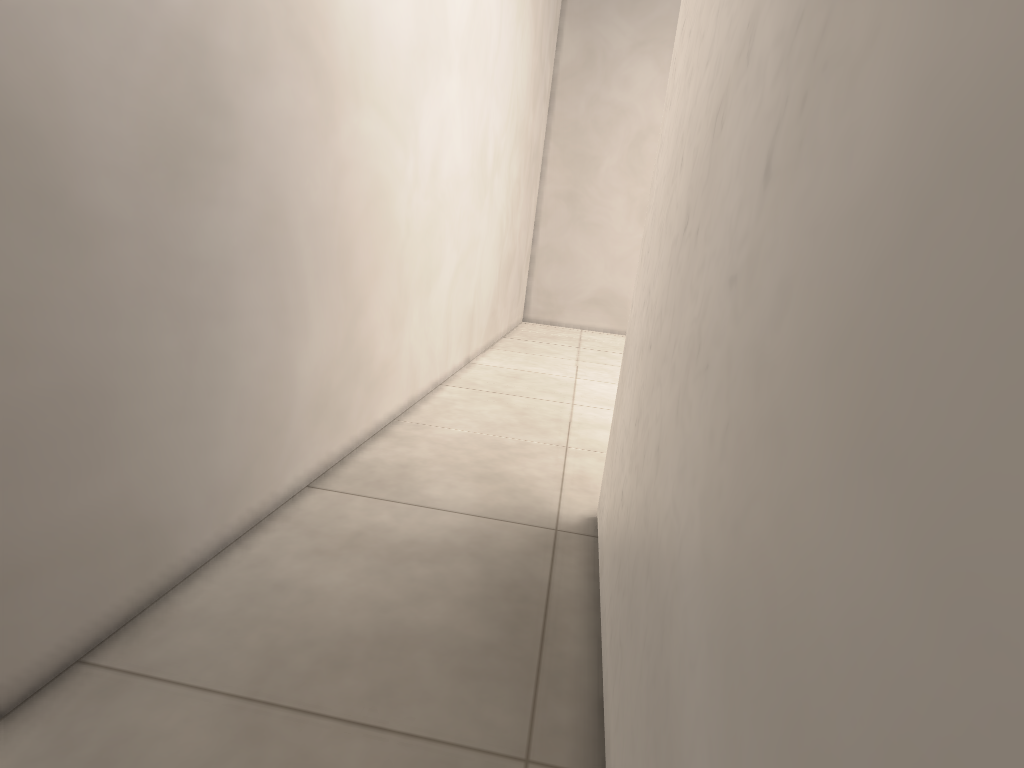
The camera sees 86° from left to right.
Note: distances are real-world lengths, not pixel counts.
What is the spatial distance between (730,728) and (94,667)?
675 mm

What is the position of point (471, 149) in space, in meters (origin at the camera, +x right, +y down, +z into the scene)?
(-0.149, -0.863, 2.011)

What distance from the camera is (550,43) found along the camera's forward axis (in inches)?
148.94

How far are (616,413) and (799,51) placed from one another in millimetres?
746

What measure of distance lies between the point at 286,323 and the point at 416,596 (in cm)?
49.5

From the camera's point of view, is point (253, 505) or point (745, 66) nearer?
point (745, 66)

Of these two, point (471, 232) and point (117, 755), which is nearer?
point (117, 755)

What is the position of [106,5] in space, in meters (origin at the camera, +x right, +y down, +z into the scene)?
(-0.388, -0.362, 0.523)

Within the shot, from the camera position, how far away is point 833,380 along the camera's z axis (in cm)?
18.1

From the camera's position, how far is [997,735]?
0.099 meters

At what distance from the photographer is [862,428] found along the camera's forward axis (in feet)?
0.521

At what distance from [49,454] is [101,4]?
43.2cm

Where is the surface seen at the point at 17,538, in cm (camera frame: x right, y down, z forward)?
(-46.3, 14.5, 51.2)

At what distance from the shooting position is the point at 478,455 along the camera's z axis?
1.365 metres

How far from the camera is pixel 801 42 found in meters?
0.263

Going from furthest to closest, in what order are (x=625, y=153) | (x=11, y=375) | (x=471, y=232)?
(x=625, y=153) → (x=471, y=232) → (x=11, y=375)

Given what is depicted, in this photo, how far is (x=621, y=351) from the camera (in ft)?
11.553

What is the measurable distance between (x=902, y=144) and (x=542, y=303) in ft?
14.446

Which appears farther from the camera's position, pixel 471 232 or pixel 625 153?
pixel 625 153

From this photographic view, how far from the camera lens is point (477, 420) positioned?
5.436 feet

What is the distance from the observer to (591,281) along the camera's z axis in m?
4.431

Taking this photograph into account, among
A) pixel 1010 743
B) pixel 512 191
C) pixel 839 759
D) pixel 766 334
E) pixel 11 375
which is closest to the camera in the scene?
pixel 1010 743

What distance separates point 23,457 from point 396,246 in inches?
38.93
